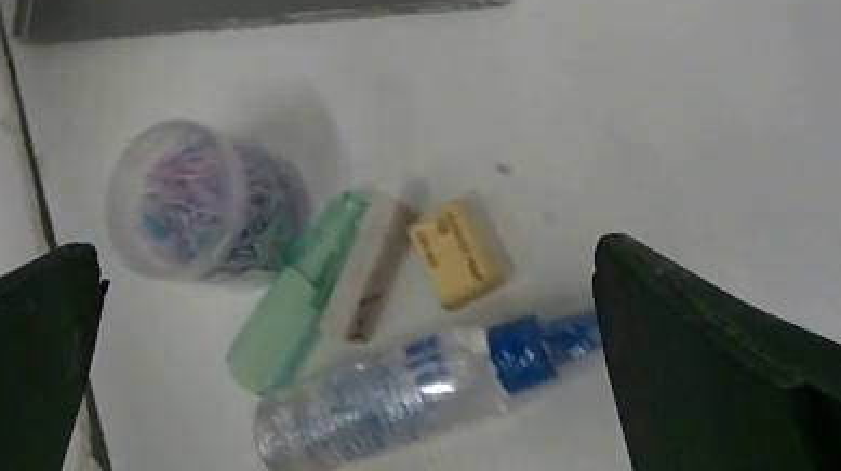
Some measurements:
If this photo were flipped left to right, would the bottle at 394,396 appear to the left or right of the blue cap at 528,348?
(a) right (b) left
(a)
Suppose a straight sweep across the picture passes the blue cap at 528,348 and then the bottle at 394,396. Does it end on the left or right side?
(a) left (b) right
(a)
